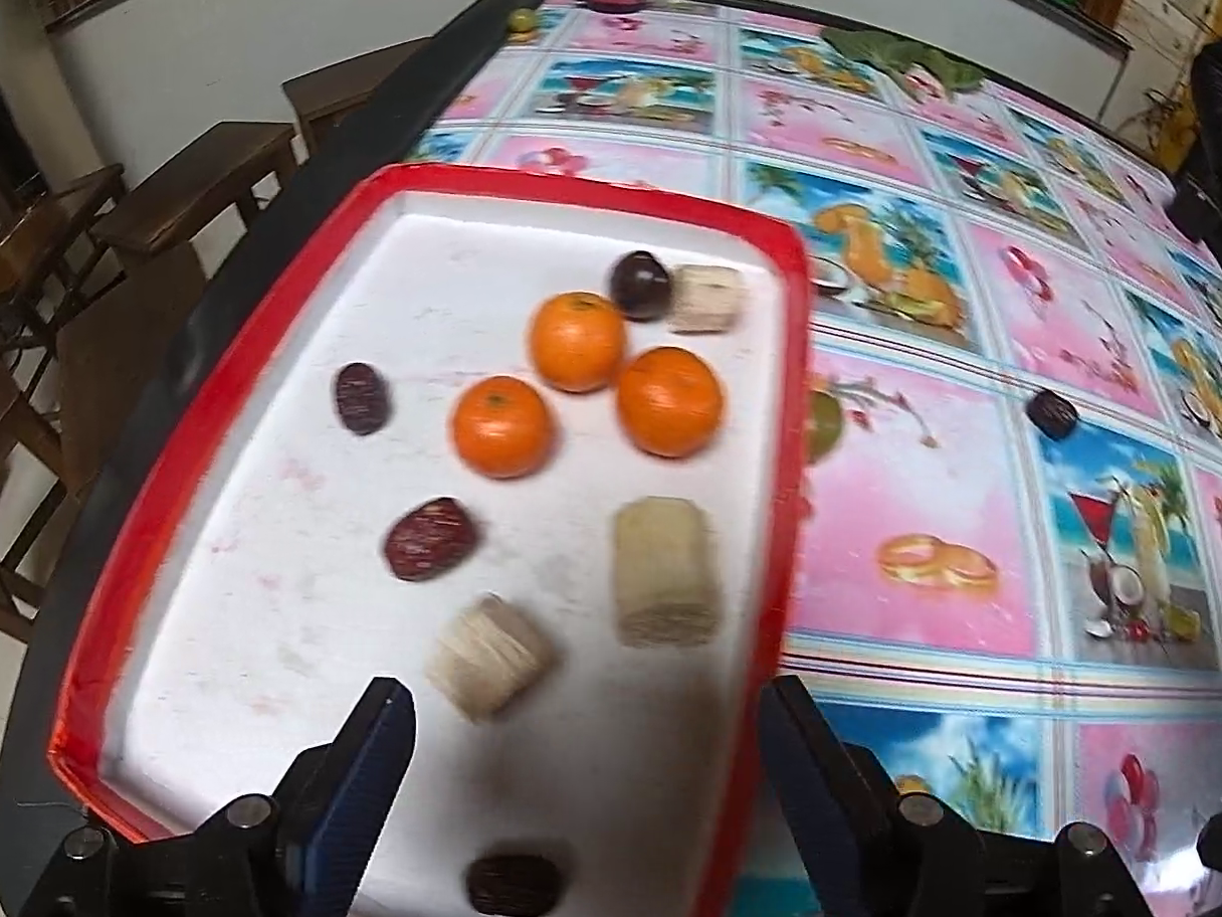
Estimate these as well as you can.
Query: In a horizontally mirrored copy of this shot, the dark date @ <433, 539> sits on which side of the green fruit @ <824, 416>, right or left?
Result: Right.
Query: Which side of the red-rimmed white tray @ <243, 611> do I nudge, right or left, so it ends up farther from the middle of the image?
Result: Right.
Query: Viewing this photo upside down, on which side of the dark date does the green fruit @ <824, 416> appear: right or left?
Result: Left.
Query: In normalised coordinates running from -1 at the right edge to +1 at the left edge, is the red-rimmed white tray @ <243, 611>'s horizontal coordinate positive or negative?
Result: Positive.
